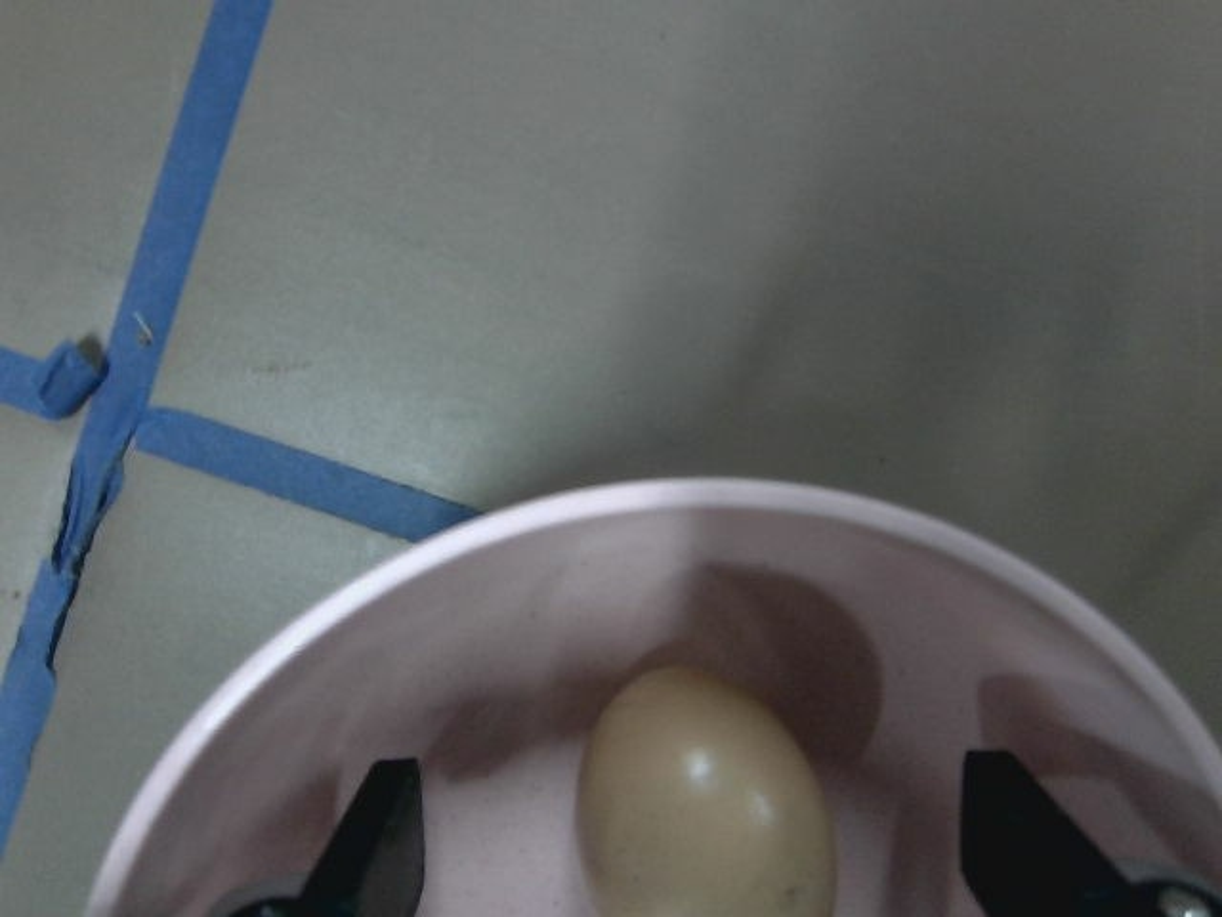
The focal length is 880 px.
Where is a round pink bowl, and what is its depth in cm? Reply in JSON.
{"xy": [898, 639], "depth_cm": 14.9}
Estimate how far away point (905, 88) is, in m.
0.169
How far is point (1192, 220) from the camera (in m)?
0.174
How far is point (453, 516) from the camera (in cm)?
17.1
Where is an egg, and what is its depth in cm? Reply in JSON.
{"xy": [701, 810], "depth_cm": 14.1}
